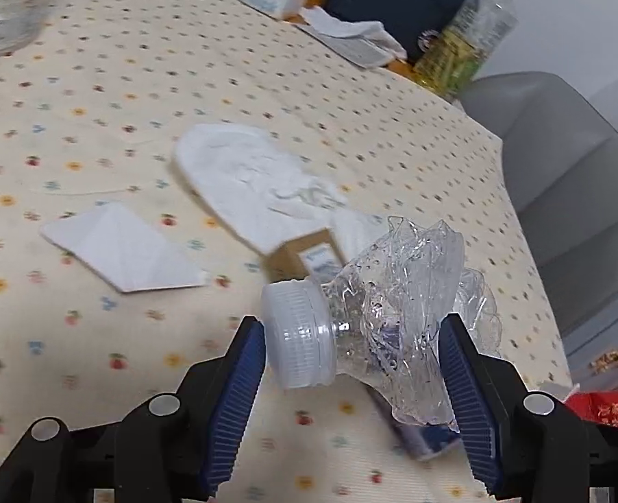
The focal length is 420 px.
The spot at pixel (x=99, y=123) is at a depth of 24.1 cm.
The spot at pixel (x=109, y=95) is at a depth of 26.0 cm.
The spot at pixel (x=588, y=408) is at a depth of 16.7 cm.
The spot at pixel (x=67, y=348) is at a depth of 15.6 cm.
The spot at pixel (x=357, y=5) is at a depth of 58.9 cm.
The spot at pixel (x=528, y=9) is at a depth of 83.5 cm.
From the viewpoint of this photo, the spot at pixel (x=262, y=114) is 33.4 cm away.
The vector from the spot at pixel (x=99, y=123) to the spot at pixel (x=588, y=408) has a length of 32.8 cm.
